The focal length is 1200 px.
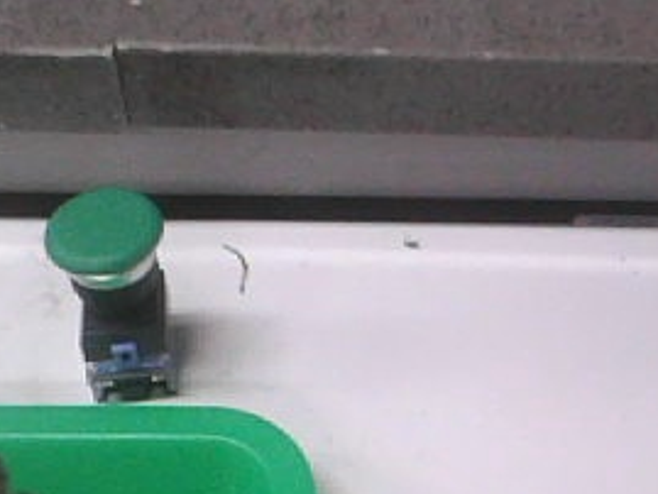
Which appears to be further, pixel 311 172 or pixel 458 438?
pixel 311 172

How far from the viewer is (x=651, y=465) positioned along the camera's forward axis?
41.9 cm

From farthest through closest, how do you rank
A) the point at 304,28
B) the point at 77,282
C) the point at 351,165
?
the point at 351,165 > the point at 304,28 > the point at 77,282

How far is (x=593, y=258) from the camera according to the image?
1.595 ft

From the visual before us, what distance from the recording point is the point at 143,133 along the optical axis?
1.564ft

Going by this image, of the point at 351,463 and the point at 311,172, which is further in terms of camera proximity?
the point at 311,172

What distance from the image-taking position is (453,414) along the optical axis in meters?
0.436

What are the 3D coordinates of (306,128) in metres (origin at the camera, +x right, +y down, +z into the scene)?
(-0.008, -0.045, 0.458)

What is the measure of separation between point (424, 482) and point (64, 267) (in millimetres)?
141

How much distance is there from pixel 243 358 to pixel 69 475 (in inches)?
3.20

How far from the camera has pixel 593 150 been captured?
18.78 inches

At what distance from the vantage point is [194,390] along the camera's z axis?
1.468ft

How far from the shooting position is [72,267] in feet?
1.292

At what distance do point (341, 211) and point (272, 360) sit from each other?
0.281ft

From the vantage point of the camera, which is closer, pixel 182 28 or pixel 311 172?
pixel 182 28

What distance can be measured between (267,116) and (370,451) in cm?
13.0

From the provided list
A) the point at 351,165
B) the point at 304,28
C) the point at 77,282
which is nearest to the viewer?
the point at 77,282

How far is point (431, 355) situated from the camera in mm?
455

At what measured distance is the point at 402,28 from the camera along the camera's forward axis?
0.443 meters

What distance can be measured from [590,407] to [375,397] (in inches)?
3.10

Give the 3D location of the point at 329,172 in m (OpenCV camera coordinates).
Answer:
(0.000, -0.031, 0.495)

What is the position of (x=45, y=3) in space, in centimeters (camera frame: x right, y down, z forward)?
(-10.6, -9.1, 45.6)

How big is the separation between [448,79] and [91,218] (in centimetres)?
13.7
